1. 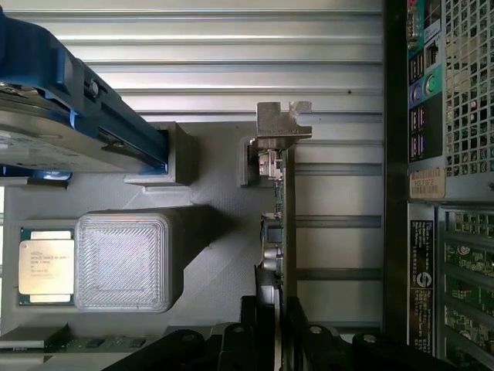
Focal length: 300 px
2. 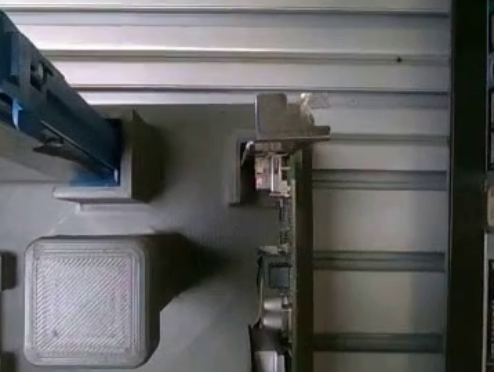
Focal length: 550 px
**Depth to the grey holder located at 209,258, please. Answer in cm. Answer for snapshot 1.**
22.4

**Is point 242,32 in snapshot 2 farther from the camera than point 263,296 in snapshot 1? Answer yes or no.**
Yes.

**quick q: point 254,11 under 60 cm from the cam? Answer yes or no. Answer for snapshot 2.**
Yes.

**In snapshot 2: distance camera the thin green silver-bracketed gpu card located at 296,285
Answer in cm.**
18.4

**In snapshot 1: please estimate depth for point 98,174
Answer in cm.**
22.9

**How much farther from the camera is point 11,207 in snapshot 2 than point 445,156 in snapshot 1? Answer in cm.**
8.9

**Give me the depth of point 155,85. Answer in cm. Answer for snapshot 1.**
23.8

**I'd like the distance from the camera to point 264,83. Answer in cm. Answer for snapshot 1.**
23.6

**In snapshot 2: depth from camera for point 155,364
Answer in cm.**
25.3

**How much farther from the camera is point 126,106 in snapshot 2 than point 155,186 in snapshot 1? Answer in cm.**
3.9

